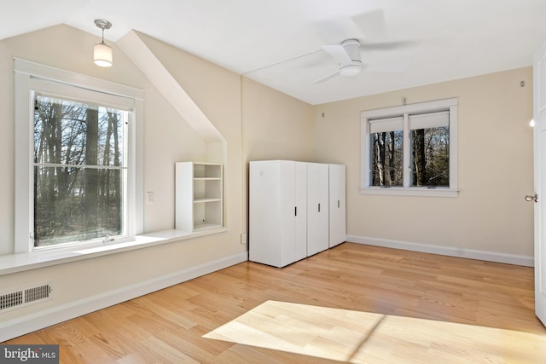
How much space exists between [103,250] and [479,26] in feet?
12.9

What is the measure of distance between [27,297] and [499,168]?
17.0 feet

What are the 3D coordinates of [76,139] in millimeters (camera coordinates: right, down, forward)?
(-1825, -396, 2715)

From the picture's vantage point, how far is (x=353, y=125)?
5.06 meters

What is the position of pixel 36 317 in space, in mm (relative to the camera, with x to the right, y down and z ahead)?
(-1747, 1001, 2158)

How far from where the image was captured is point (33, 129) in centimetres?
243

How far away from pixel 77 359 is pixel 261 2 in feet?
9.28

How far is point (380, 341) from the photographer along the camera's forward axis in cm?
206

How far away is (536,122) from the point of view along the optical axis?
7.80 feet

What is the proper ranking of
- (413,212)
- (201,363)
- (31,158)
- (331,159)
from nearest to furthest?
(201,363)
(31,158)
(413,212)
(331,159)

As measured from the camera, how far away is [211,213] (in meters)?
3.87

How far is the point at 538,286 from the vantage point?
235 cm

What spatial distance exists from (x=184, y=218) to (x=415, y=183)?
11.5 feet

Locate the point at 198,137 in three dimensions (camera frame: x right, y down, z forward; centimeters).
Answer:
(-95, -57, 373)

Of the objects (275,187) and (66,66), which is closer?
(66,66)

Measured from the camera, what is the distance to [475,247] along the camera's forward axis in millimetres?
4043

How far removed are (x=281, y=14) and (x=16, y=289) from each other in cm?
292

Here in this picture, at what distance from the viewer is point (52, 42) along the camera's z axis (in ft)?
8.21

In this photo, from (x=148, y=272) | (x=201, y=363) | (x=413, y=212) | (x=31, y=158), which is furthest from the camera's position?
(x=413, y=212)

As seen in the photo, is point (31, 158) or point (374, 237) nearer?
point (31, 158)

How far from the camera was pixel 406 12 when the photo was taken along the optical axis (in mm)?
2467

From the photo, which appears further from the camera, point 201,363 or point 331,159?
point 331,159

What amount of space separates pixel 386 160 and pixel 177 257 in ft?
11.8
